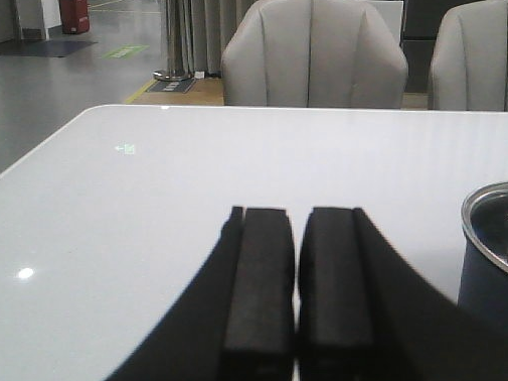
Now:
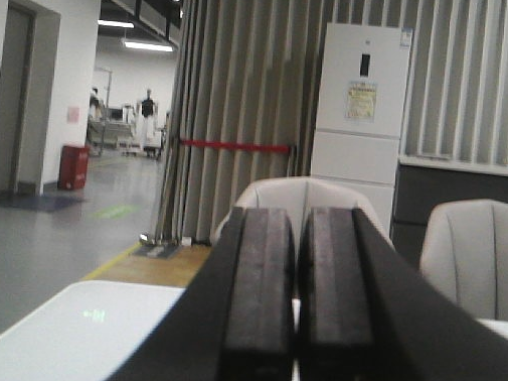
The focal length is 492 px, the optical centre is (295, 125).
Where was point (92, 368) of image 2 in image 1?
[118, 175]
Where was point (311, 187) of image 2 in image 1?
[317, 1]
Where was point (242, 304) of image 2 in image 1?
on the gripper
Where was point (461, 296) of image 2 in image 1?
[471, 97]
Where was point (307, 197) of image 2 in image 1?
[313, 10]
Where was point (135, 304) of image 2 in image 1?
[152, 122]
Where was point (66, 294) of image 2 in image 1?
[84, 117]
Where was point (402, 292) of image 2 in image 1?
on the gripper
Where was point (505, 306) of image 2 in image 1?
out of view
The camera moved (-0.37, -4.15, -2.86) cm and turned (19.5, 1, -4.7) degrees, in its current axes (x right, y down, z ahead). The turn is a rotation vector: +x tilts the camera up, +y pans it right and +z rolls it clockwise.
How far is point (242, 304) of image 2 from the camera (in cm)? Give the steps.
Same point in image 1: it moves with the camera, so can't triangulate
Depth by eye: about 8.0 cm
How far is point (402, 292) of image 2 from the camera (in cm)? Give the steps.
Same point in image 1: it moves with the camera, so can't triangulate
Depth by eye: about 8.0 cm
